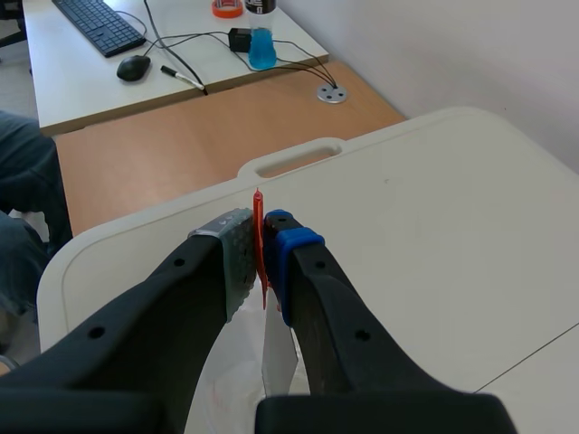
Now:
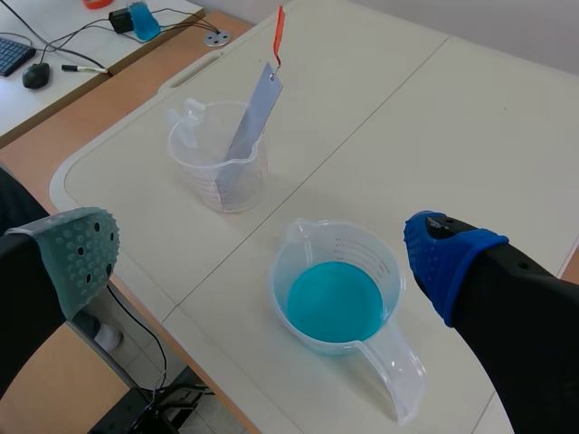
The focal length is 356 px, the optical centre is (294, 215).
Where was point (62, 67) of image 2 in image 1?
[162, 68]
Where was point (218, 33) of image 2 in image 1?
[334, 88]
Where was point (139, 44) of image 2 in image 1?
[248, 71]
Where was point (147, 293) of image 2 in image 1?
out of view
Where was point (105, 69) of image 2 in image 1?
[202, 85]
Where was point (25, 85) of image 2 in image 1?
[118, 74]
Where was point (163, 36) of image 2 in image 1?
[275, 71]
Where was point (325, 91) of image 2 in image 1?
[467, 274]
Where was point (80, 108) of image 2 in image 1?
[158, 119]
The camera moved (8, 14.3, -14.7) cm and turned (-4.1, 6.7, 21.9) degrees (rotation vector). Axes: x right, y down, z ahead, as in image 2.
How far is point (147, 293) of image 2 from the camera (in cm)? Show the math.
Match in image 1: out of view, so can't triangulate
Estimated depth ≈ 34.9 cm
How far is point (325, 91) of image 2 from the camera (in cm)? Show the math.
Match in image 1: (467, 274)
Lens distortion: small
Corrected for the turn = (467, 274) rotated by (4.1, -6.7, -21.9) degrees = (423, 189)
Disparity in x = 423 − 325 = 98 px
Pixels from centre = 423 − 294 = 129 px
Depth = (focal length × move right − pixels from centre × move ahead) / disparity = (356 × 8 − 129 × (-14.7)) / 98 = (2848 − (-1896.3)) / 98 = 4744.3 / 98 = 48.4 cm
